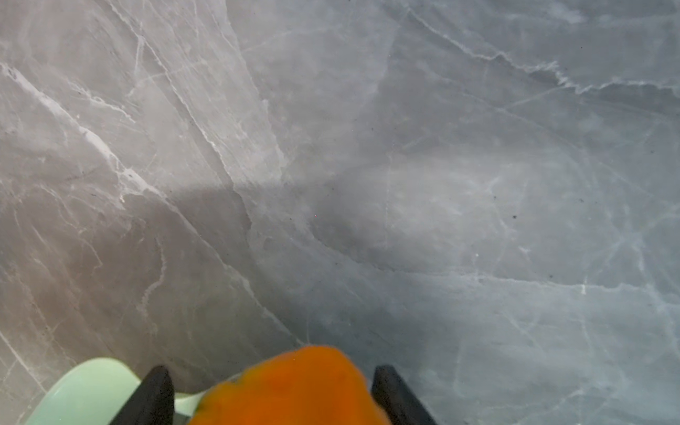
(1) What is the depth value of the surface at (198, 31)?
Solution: approximately 164 mm
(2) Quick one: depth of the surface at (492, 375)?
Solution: approximately 180 mm
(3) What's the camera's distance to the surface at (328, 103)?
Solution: approximately 167 mm
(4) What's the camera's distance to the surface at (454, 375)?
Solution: approximately 181 mm
